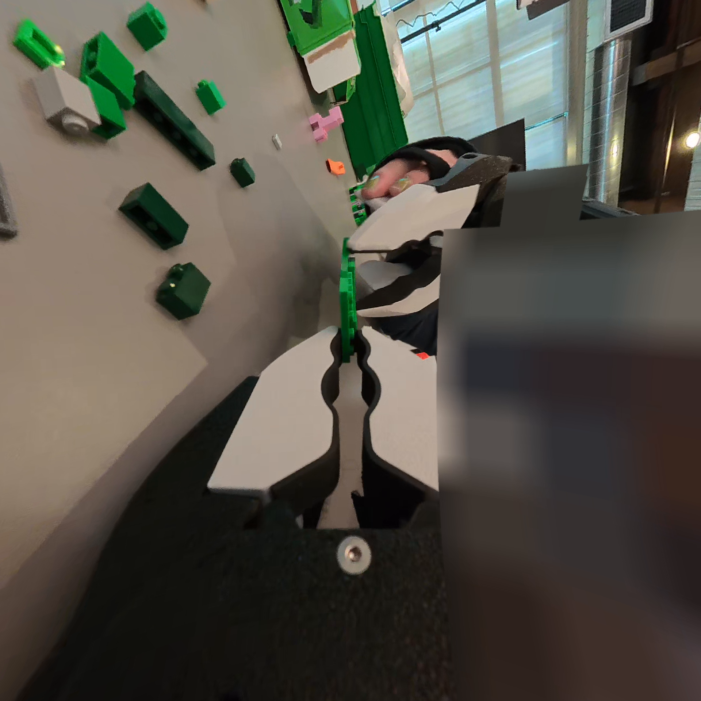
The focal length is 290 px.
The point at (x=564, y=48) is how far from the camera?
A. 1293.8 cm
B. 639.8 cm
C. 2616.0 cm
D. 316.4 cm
D
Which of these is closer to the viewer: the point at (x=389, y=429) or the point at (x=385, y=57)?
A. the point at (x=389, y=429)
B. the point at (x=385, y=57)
A
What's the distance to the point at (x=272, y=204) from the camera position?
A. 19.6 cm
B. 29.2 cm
A
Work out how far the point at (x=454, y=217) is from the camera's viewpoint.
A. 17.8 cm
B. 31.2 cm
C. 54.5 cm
A
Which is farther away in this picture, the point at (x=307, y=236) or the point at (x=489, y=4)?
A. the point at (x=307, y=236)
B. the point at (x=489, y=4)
B
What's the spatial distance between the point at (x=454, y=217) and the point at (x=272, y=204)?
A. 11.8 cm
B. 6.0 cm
A
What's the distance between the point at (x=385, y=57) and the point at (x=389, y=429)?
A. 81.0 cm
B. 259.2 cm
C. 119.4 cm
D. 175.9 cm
A
